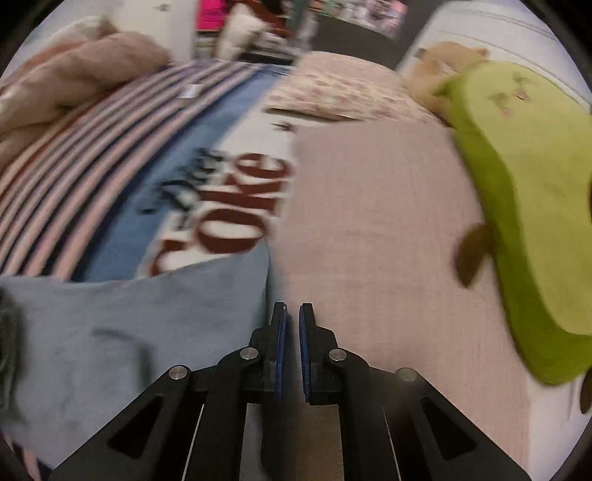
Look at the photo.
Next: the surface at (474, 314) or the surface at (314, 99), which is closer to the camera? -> The surface at (474, 314) is the nearer one.
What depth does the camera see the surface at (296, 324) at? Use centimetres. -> It's 12.6 centimetres away.
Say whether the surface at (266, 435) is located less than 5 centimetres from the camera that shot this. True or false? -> false
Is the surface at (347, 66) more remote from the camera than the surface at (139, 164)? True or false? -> true
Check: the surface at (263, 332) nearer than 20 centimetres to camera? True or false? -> true
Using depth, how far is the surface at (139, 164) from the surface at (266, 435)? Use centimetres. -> Best guess: 34.5 centimetres.
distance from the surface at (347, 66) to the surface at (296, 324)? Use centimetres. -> I get 75.6 centimetres.
